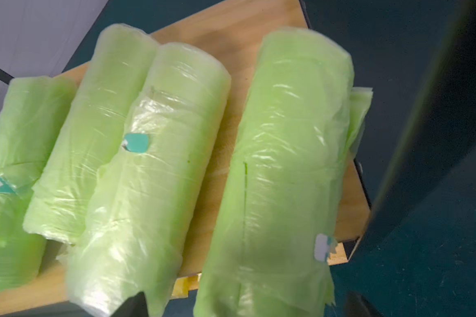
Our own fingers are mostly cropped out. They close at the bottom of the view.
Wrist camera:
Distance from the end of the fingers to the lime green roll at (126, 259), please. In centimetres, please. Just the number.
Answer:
6.2
